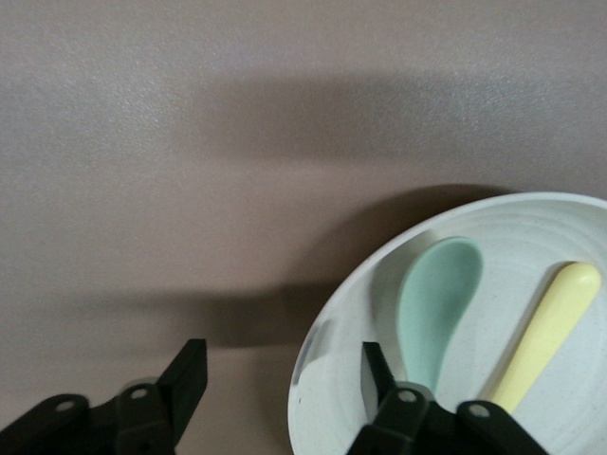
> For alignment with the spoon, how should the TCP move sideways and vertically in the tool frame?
7.1 cm to the right, then 3.0 cm up
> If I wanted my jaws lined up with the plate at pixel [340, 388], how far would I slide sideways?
2.8 cm to the right
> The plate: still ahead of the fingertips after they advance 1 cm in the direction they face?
yep
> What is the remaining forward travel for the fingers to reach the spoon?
0.8 cm
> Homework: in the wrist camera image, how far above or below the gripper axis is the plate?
2.0 cm down
